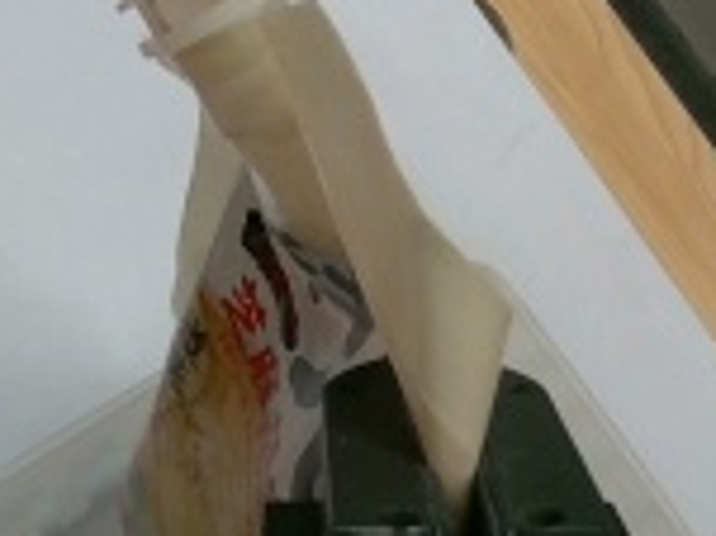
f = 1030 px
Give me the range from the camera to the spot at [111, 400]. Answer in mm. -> 283
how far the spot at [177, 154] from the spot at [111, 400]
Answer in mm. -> 85
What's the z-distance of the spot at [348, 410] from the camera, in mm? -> 100
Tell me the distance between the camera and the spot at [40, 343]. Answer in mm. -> 283
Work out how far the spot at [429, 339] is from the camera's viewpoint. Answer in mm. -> 91
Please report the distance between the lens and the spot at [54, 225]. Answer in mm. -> 300
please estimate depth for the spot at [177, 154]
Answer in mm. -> 327
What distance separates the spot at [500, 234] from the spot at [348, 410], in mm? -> 272
